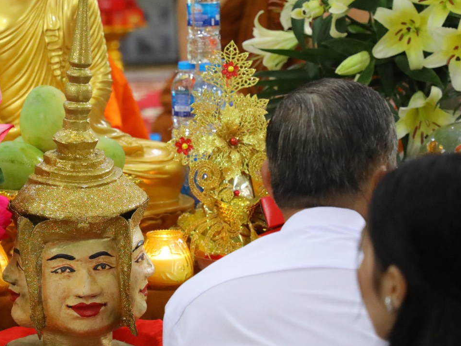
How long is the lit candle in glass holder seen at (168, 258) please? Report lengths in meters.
0.10 meters
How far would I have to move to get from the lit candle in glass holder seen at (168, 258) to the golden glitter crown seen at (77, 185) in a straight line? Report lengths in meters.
0.36 meters
